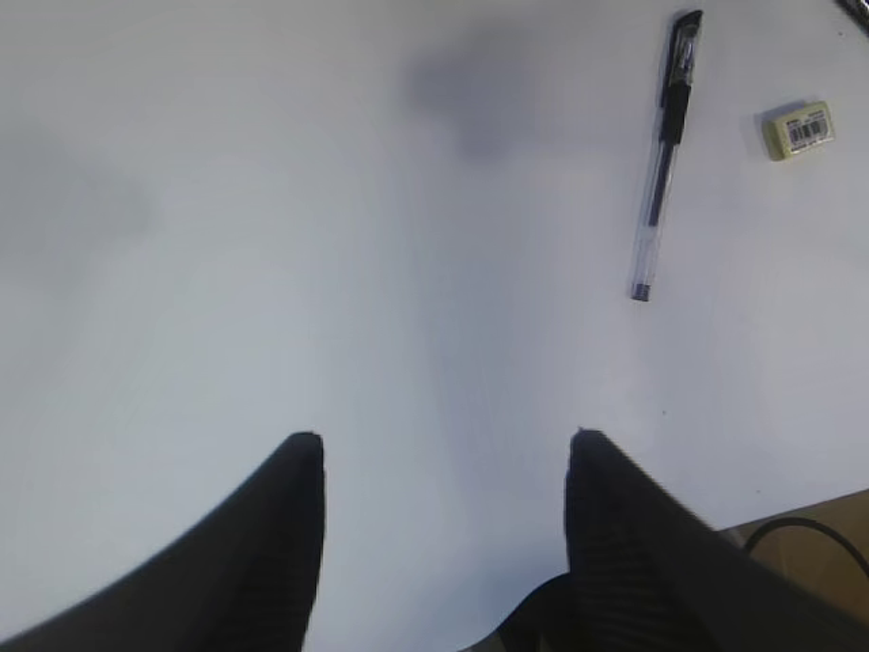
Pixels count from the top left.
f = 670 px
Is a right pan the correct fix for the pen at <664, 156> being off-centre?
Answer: yes
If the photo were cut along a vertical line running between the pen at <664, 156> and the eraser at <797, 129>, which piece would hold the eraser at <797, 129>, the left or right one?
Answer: right
